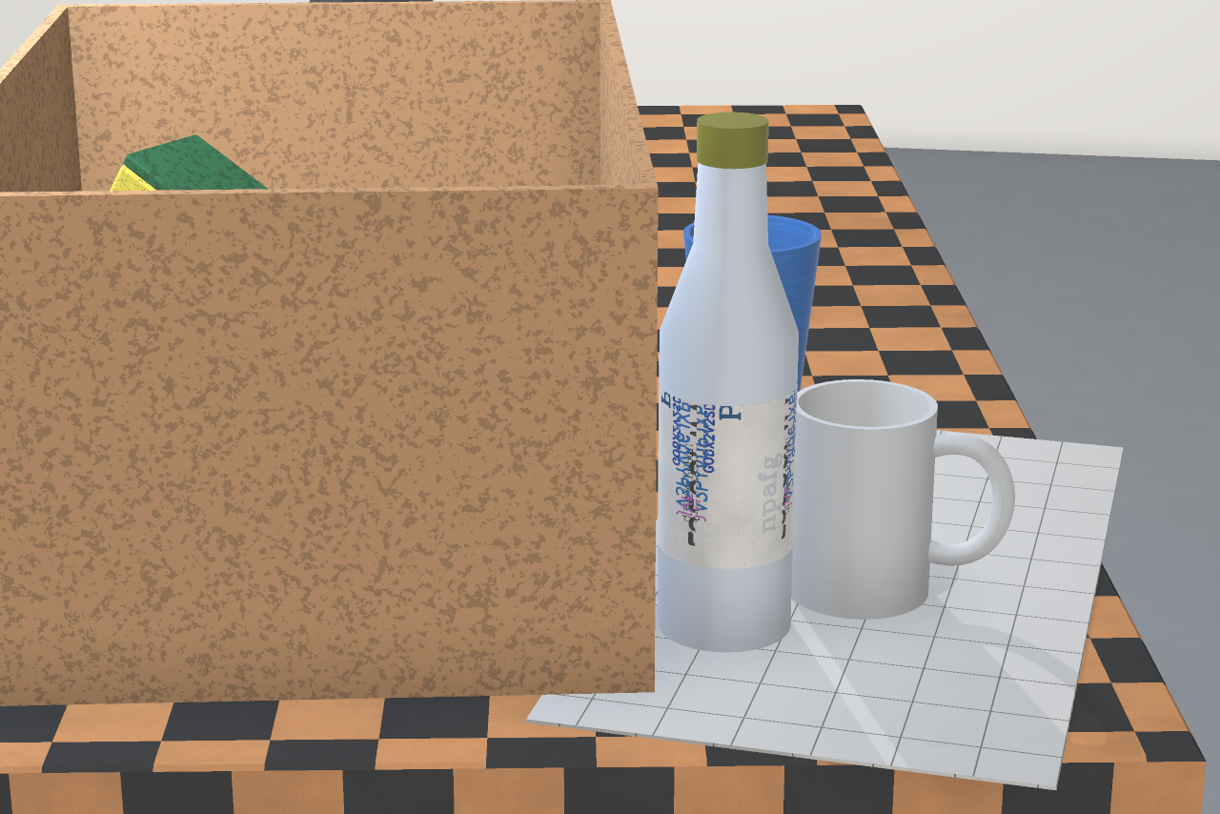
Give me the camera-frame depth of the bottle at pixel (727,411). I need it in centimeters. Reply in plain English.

As far as I can tell, the bottle at pixel (727,411) is 102 cm from the camera.

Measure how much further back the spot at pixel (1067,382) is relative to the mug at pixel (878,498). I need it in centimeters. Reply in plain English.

The additional distance from the camera to the spot at pixel (1067,382), beyond the mug at pixel (878,498), is 220 cm.

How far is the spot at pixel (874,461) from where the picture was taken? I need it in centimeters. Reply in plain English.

Relative to the camera, the spot at pixel (874,461) sits at a depth of 106 cm.

